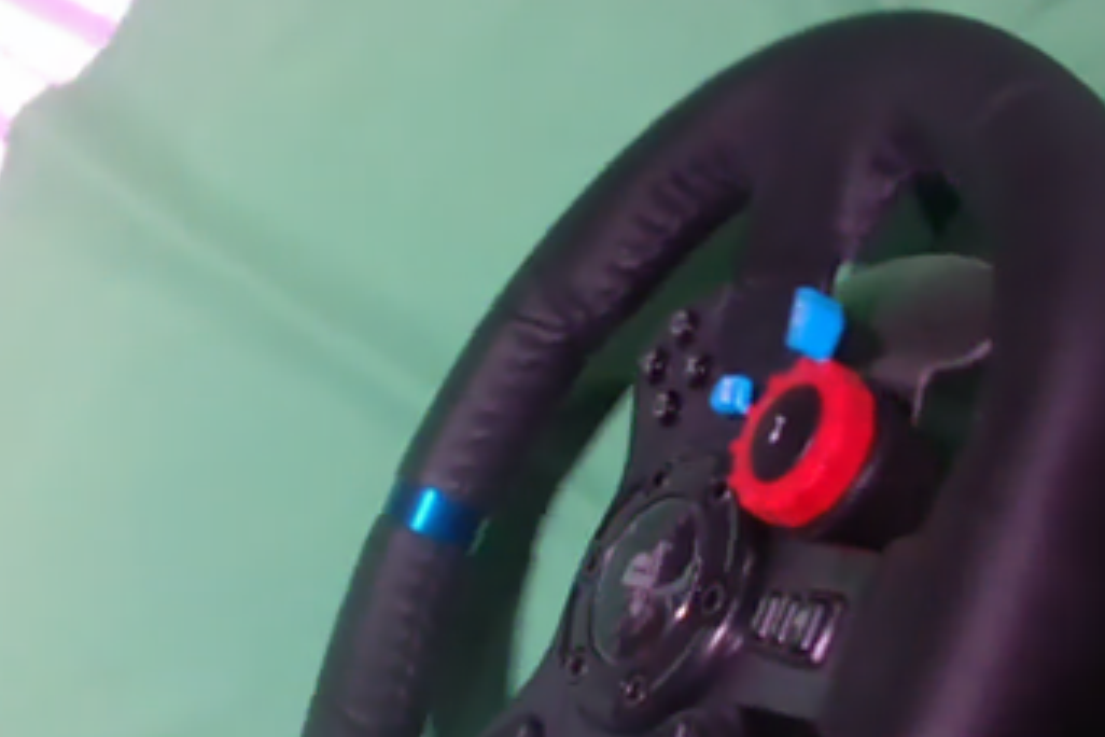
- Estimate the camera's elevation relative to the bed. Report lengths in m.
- About 0.488m
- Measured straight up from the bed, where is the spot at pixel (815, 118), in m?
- About 0.157m
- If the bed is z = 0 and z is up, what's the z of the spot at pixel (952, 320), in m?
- About 0.145m
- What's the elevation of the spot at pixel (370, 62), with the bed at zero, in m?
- About 0.000m
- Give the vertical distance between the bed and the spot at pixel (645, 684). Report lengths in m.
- About 0.172m
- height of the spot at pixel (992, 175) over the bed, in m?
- About 0.218m
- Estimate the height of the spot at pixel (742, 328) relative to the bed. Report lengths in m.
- About 0.146m
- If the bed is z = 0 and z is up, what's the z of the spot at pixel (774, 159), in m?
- About 0.145m
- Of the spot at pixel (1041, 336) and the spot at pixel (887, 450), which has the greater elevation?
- The spot at pixel (1041, 336)
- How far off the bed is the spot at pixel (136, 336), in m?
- About 0.000m
